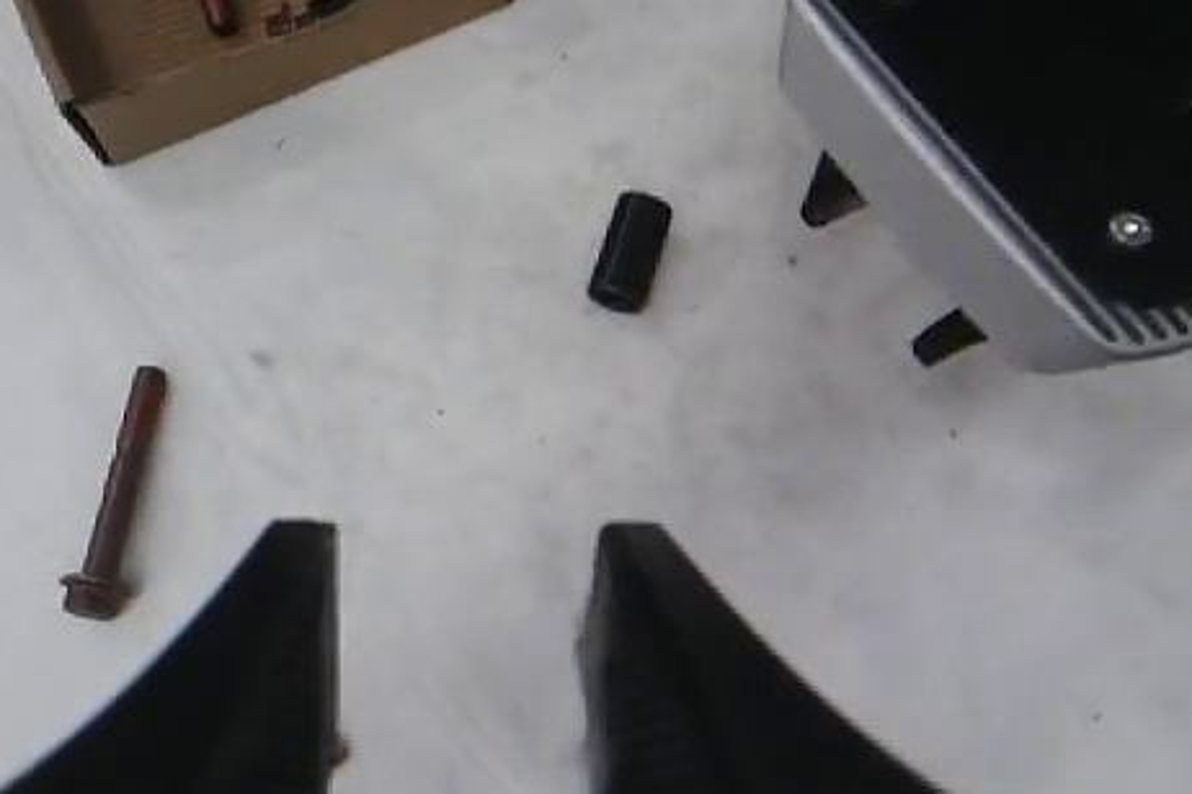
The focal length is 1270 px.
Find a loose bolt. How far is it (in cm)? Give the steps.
Location: (109, 496)
Edge pixels: (90, 617), (134, 373)
Span in pixels = sqrt((134 - 90)^2 + (617 - 373)^2) = 248 px
Physical span: about 7.2 cm
Distance = focal length * physical span / span in pixels = 1270 * 7.2 / 248 = 36.9 cm
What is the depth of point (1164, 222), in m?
0.172
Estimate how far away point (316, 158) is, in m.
0.420
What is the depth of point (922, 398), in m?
0.369
